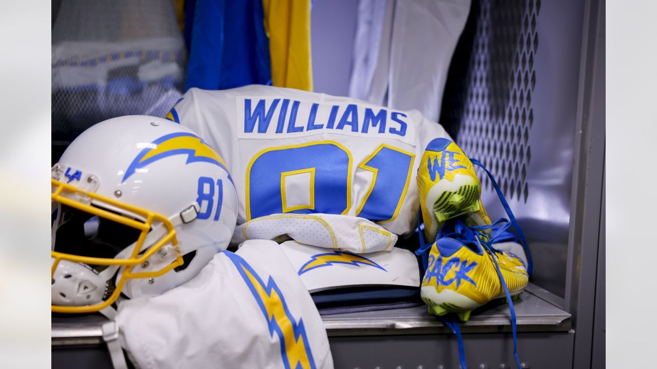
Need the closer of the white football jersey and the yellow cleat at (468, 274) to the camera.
yellow cleat
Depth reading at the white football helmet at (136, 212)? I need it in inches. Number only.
40.6
